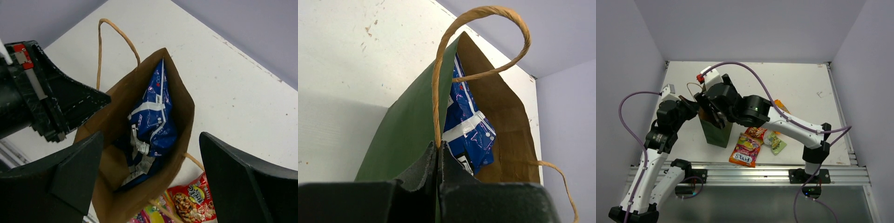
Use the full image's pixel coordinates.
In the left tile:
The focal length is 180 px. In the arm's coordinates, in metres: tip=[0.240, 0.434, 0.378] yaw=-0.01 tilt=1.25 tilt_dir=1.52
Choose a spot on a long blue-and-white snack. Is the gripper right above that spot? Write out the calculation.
Long blue-and-white snack: at (152, 126)
Spot straight below the gripper: (138, 163)
Offset right in the image ≈ 0.015 m
Offset up in the image ≈ 0.047 m
Image right, in the arm's axes = (cos(yaw), sin(yaw)) = (cos(-0.01), sin(-0.01)) = (1.000, -0.010)
Image up, in the arm's axes = (-sin(yaw), cos(yaw)) = (0.010, 1.000)
Move = offset right × image right + offset up × image up = 0.015 × (1.000, -0.010) + 0.047 × (0.010, 1.000) = (0.015, 0.047) m
Goal = tip + move = (0.240, 0.434) + (0.015, 0.047) = (0.255, 0.481) m
Distance to move = √(0.015² + 0.047²) = 0.049 m
Lined up (within 0.02 m)? 0.049 ≥ 0.02, so no
